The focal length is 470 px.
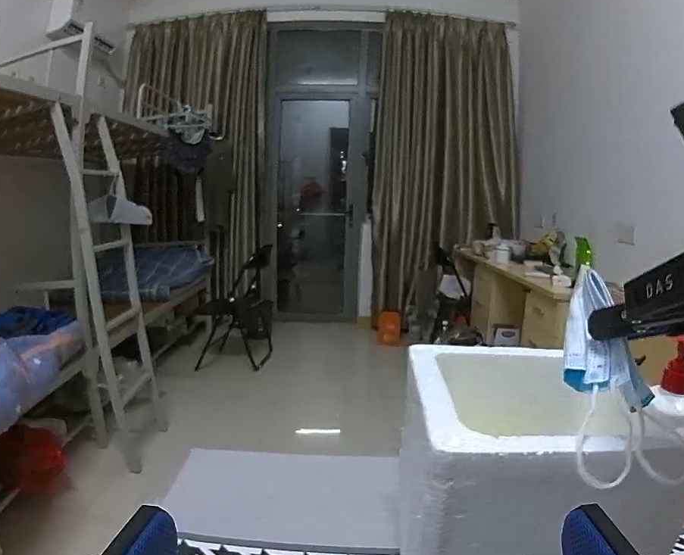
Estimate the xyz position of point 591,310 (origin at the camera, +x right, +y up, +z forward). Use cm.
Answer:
(15.4, -1.5, 26.1)

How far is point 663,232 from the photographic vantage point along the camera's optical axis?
1.78 metres

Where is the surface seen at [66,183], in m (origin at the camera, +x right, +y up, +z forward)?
(-2.024, 0.789, 2.994)

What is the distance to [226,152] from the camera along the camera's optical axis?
11.636 ft

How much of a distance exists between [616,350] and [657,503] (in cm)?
9.6

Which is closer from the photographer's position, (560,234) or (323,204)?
(560,234)

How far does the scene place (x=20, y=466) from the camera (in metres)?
1.30

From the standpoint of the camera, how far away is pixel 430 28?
11.666ft

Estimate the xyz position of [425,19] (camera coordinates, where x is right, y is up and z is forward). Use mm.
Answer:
(661, 2266, 3546)

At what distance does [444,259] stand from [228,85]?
7.465 feet

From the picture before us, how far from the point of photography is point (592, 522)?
8.5 centimetres

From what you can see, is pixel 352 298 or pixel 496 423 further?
pixel 352 298

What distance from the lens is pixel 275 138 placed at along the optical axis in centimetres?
388.6

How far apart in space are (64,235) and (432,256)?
273.9 centimetres

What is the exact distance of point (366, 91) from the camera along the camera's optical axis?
3.81 m

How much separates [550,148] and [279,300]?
2569 mm

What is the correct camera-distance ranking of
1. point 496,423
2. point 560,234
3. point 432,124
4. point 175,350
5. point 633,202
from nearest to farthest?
point 496,423
point 633,202
point 560,234
point 175,350
point 432,124

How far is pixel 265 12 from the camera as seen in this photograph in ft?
11.65

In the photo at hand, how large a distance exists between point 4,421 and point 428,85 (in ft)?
12.08

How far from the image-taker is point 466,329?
9.053 ft

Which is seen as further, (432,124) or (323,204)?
(323,204)

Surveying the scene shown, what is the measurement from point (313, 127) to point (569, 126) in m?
2.08

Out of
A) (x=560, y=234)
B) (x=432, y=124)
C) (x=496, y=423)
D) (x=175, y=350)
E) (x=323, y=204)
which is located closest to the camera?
(x=496, y=423)
